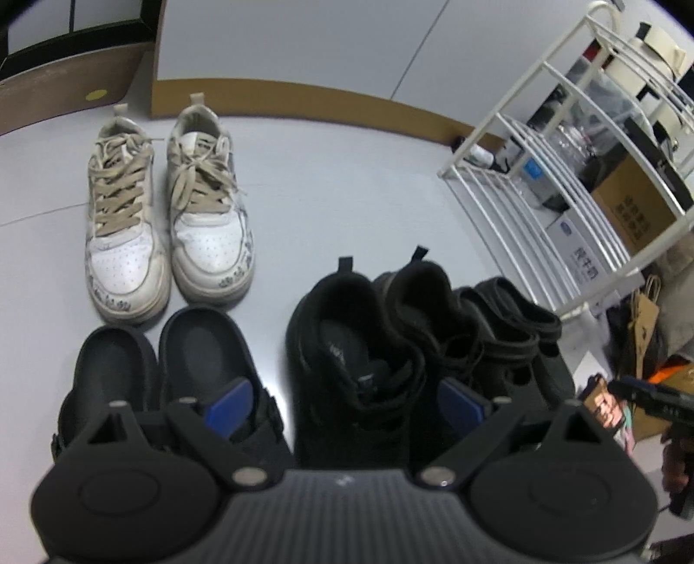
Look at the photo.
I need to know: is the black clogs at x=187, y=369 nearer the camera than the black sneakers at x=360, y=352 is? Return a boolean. True
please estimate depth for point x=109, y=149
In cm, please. 28 centimetres.
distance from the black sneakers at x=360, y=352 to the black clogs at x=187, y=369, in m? My estimate is 0.18 metres.
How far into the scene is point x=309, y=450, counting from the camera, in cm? 28 centimetres from the camera.
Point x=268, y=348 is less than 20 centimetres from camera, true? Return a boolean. False
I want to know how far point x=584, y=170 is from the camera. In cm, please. Around 76 centimetres.
